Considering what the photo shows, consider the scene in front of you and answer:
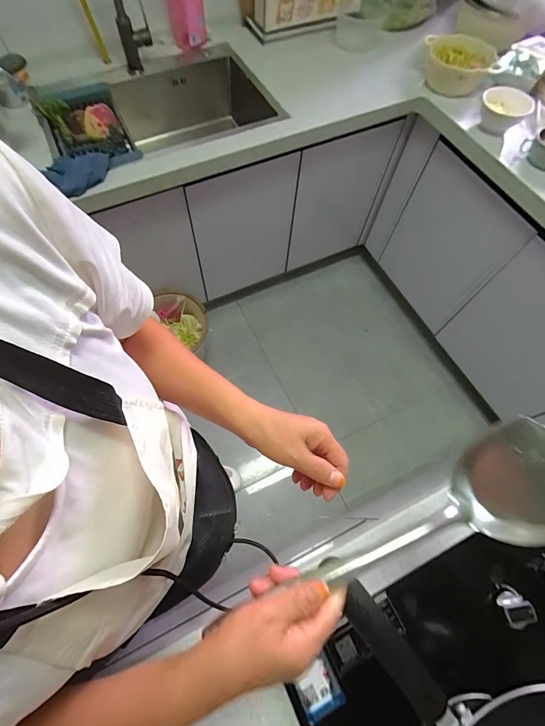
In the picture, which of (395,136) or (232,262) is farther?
(232,262)

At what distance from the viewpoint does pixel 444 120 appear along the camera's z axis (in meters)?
1.065

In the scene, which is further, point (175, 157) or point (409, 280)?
point (409, 280)

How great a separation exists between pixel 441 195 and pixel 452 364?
26.87 inches

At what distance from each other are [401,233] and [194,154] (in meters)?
0.971

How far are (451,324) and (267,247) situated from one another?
0.822 metres

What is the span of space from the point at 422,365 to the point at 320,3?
4.299 ft

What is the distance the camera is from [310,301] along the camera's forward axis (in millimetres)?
1690

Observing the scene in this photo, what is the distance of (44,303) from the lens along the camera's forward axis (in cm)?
20.2

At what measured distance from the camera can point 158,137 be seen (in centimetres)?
117.2

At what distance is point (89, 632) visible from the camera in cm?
24.1

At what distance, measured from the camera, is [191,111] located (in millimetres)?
1154

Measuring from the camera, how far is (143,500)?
0.284 m

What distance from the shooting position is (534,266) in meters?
1.129

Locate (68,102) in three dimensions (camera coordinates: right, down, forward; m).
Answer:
(-0.607, -0.777, 0.983)

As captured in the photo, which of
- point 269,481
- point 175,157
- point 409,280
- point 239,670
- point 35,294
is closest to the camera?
point 35,294

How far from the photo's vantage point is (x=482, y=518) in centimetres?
32.8

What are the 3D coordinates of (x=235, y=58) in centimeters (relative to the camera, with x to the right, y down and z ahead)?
(-12.2, -99.7, 110.2)

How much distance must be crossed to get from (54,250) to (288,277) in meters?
1.586

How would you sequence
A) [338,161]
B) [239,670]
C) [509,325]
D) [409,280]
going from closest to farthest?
[239,670], [338,161], [509,325], [409,280]

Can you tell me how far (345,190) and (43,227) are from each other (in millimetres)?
1370

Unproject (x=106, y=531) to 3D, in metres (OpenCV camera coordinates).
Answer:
(-0.121, 0.122, 0.251)

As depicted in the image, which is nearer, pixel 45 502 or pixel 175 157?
pixel 45 502
